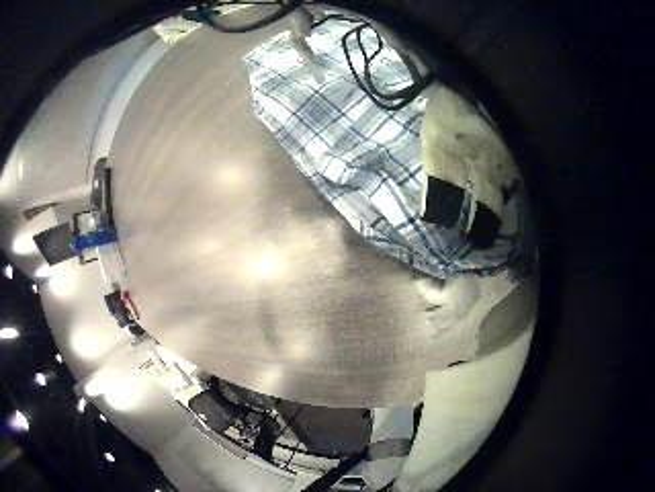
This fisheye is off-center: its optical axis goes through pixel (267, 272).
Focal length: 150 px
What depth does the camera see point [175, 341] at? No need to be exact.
46 centimeters.
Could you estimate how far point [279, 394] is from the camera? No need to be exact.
26 centimeters.
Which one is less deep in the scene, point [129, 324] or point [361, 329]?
Point [361, 329].
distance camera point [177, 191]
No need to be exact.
22 centimeters.
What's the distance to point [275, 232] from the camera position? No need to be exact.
16 centimeters.
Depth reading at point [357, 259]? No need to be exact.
13 centimeters.
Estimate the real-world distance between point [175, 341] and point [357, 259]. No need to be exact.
58 centimeters.
